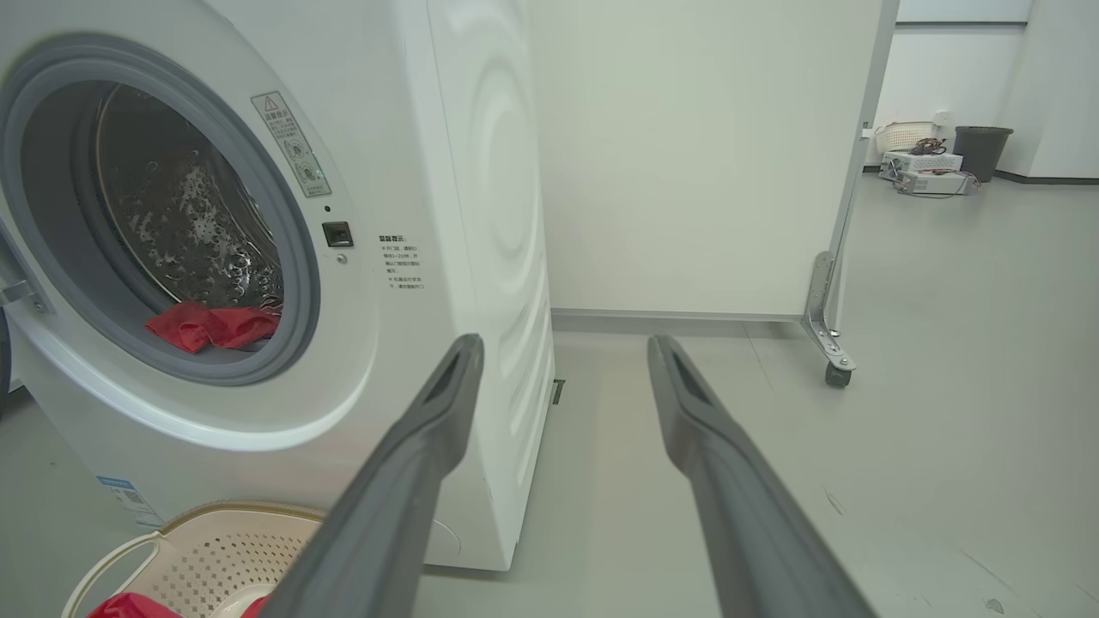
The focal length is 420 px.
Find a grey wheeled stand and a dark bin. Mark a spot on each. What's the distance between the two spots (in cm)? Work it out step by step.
Grey wheeled stand: pixel (841, 366), depth ≈ 82.3 cm
Dark bin: pixel (979, 140), depth ≈ 266.7 cm
Gap across the image ≈ 274.5 cm
Depth gap = 266.7 - 82.3 = 184.4 cm
Total distance = √(gap across the image² + depth gap²) = √(274.5² + 184.4²) = 330.7 cm
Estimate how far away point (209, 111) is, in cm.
31.4
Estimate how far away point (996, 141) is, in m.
2.64
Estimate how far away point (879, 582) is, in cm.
51.0
